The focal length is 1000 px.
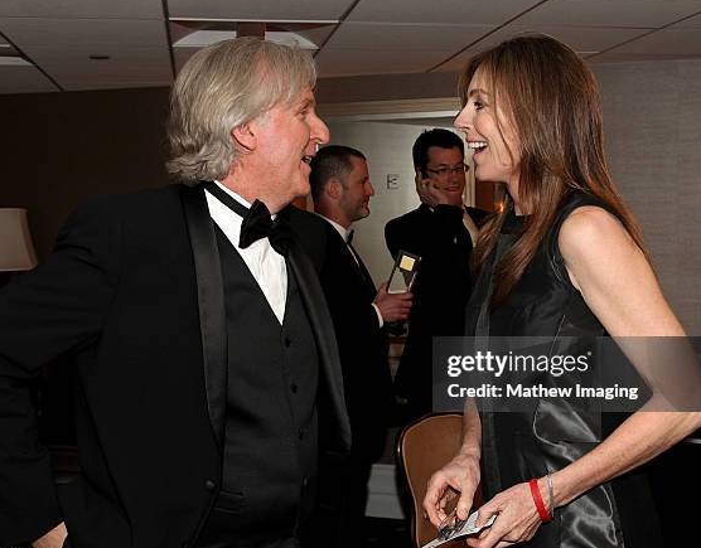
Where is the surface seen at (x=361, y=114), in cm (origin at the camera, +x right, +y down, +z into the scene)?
(8, -118, 740)

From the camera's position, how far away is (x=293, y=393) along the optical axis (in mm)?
1770

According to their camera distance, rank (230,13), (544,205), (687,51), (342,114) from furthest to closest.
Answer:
(342,114)
(687,51)
(230,13)
(544,205)

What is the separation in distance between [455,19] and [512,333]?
3201 mm

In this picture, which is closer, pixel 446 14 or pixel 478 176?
pixel 478 176

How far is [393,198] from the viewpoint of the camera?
308 inches

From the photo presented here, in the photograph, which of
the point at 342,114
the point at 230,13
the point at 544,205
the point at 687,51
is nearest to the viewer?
the point at 544,205

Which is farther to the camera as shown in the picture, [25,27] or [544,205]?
[25,27]

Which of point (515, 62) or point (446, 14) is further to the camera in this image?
point (446, 14)

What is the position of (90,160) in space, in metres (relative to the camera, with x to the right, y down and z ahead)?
(-2.23, -0.97, 8.64)

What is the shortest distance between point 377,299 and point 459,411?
4.44ft

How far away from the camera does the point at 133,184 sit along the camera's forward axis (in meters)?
8.62

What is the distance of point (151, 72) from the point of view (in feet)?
21.3

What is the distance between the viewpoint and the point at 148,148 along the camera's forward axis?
860cm

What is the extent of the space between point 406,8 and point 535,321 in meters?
2.96

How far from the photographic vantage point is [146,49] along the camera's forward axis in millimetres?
5491

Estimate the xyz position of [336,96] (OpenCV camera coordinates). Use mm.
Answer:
(-108, -1322, 7459)

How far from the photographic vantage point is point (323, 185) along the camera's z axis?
497cm

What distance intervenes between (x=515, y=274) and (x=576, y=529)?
1.38 feet

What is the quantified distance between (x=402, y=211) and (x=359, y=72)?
5.43ft

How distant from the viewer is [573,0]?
163 inches

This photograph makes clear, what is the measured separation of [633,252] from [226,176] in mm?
743

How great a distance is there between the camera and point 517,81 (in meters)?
1.68
